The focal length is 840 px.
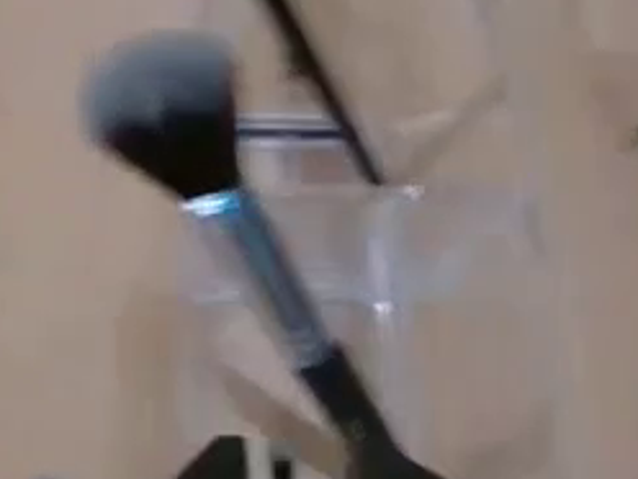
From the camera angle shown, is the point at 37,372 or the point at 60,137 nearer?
the point at 37,372

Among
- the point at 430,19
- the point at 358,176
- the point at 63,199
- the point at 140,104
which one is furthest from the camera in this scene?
the point at 430,19

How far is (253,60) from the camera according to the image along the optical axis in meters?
0.254

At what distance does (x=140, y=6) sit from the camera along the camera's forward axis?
0.252m

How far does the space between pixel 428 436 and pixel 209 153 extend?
12.8 cm

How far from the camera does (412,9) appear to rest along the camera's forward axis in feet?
0.887

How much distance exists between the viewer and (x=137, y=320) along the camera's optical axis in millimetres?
223

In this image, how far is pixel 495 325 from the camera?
0.799 ft

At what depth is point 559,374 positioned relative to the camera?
243 millimetres

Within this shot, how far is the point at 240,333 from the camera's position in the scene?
228 millimetres

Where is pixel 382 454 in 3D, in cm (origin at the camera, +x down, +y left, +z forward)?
(2.5, -0.7, 9.8)

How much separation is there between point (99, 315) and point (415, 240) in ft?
0.304

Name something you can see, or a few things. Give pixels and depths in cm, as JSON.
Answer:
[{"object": "makeup brush", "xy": [258, 274], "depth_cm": 13.8}]

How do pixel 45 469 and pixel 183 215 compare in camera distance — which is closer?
pixel 45 469

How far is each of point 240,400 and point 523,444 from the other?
80mm

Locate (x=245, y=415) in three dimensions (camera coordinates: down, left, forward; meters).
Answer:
(0.048, 0.020, 0.221)

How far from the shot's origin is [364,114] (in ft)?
0.839

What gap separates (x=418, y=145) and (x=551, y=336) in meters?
0.068
